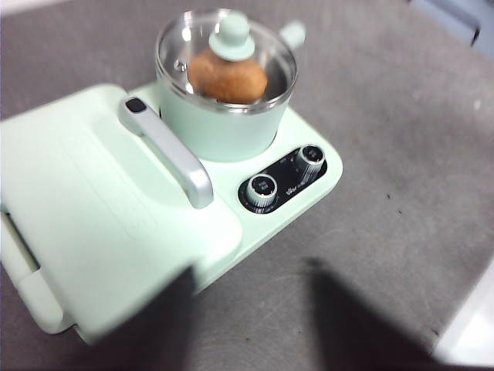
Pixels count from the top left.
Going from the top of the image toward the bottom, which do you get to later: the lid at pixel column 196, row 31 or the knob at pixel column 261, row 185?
the knob
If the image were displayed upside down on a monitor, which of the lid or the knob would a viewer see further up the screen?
the knob
